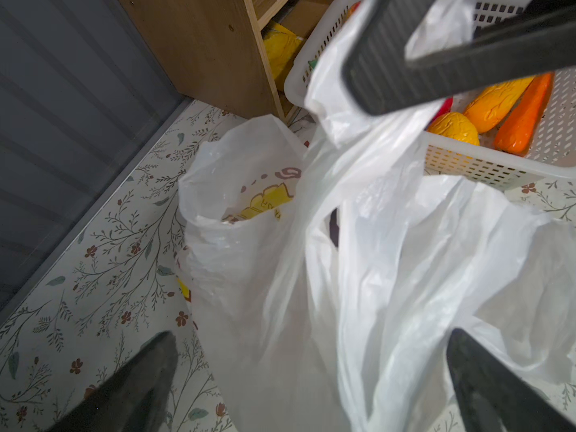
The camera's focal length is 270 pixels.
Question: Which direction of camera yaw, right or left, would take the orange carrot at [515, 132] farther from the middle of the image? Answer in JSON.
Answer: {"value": "left"}

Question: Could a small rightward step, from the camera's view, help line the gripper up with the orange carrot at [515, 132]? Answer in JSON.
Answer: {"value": "yes"}

